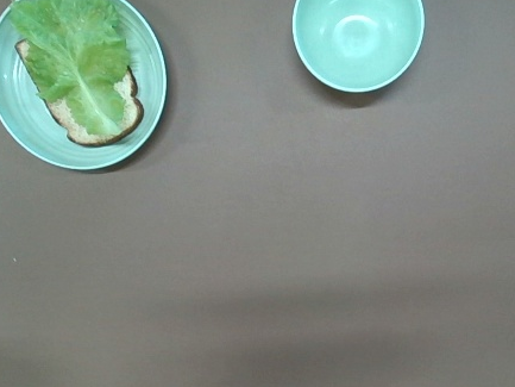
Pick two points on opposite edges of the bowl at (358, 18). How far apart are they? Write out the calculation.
True size ≈ 13.5 cm
Edge pixels: (293, 31), (422, 31)
Apparent size = 422 - 293 = 129 px
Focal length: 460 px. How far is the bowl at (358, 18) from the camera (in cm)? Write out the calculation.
Depth = focal length × true size / apparent size = 460 × 13.5 / 129 = 48.1 cm
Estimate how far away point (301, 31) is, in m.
0.489
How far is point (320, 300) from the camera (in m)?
0.567
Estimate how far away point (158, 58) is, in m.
0.506
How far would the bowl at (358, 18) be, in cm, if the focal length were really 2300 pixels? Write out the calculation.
Depth = focal length × true size / apparent size = 2300 × 13.5 / 129 = 240.7 cm
